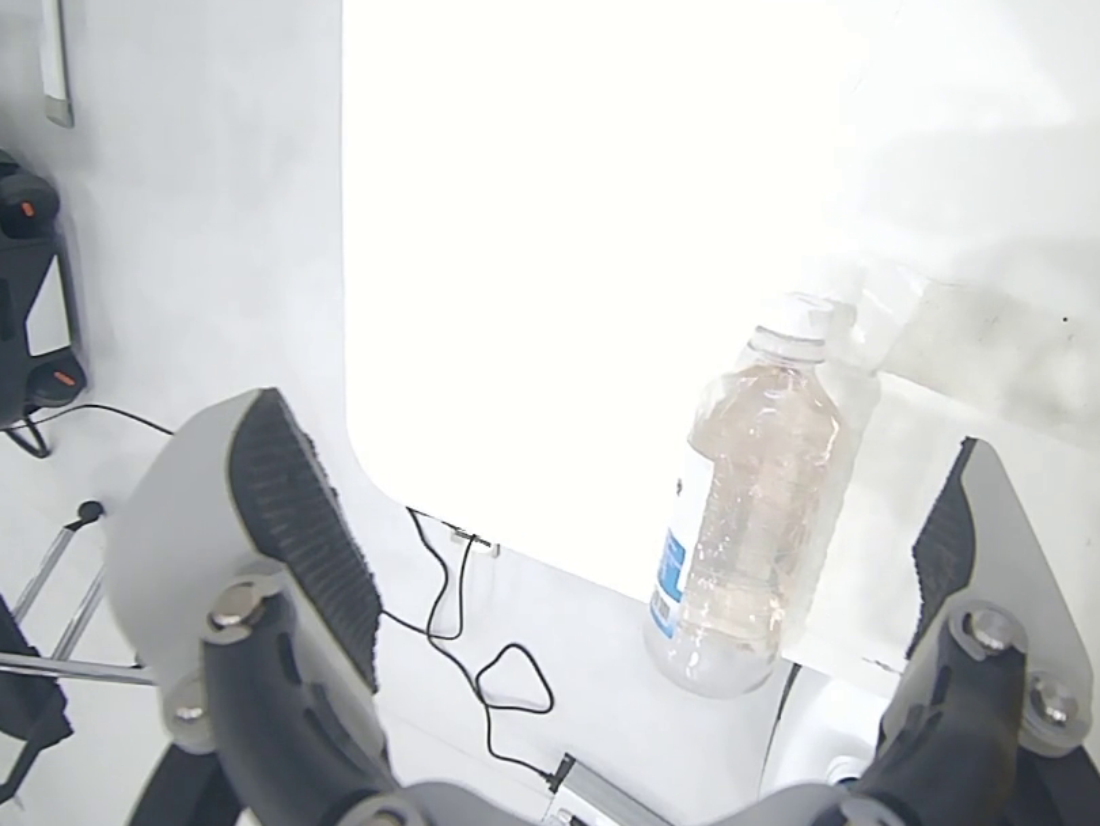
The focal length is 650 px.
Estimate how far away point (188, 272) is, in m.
1.337
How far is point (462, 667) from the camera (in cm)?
131.5
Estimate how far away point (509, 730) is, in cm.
131.7
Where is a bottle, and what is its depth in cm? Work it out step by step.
Location: (751, 484)
Edge pixels: (699, 694), (799, 296)
Apparent span = sqrt((799 - 699)^2 + (694 - 296)^2) = 410 px
True span ≈ 18.4 cm
Depth = focal length * true span / apparent span = 650 * 18.4 / 410 = 29.2 cm
